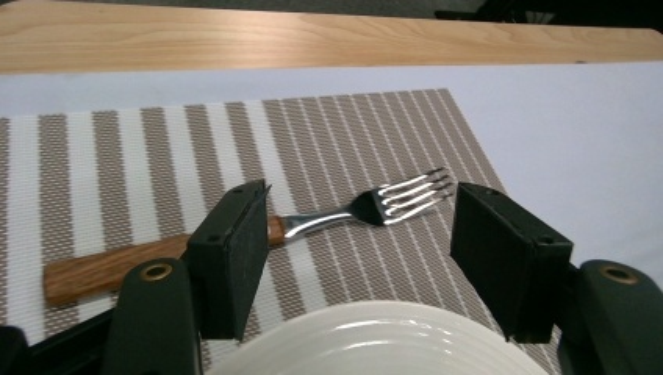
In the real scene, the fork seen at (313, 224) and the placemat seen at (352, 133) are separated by 7.2 centimeters, point to point.
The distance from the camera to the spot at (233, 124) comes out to 19.9 centimeters.
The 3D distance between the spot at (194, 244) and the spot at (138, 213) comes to 11.4 centimeters.
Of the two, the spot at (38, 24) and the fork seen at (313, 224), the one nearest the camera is the fork seen at (313, 224).
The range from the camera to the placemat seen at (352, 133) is 22.2 centimeters.
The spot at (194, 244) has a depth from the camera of 6.8 centimeters.
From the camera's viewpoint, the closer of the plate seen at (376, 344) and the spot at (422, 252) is the plate seen at (376, 344).
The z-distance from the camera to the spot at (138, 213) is 16.2 centimeters.
